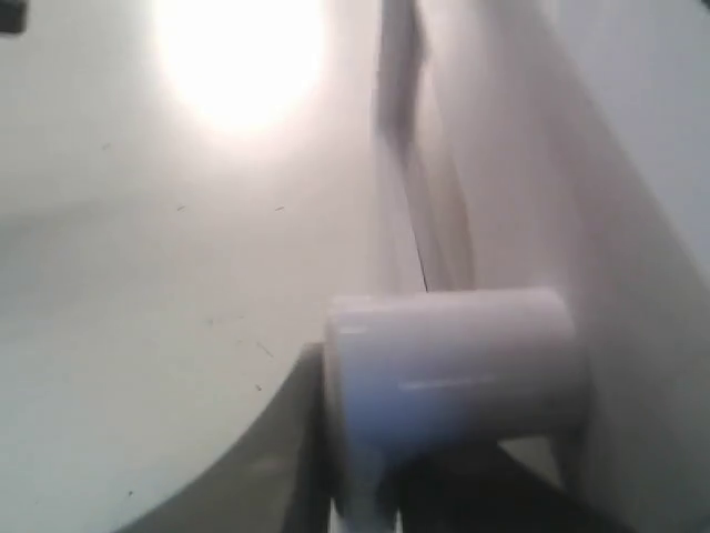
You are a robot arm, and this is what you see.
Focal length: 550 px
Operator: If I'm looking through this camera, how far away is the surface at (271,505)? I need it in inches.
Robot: 2.4 in
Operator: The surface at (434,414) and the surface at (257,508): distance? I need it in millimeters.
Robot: 27 mm
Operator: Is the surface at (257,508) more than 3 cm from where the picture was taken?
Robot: Yes
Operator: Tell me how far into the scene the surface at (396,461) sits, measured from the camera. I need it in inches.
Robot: 3.0 in
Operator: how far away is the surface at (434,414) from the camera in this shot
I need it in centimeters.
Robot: 7.5 cm
